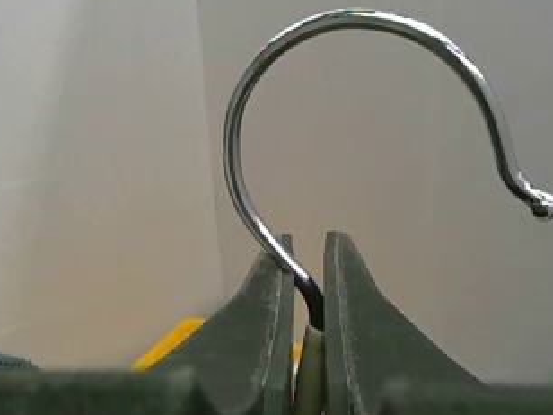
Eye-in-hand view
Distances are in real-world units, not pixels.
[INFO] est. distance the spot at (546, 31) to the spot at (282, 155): 43 centimetres.
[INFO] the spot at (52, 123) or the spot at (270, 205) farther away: The spot at (270, 205).
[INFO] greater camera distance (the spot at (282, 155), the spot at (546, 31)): The spot at (282, 155).
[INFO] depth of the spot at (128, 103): 97 centimetres.
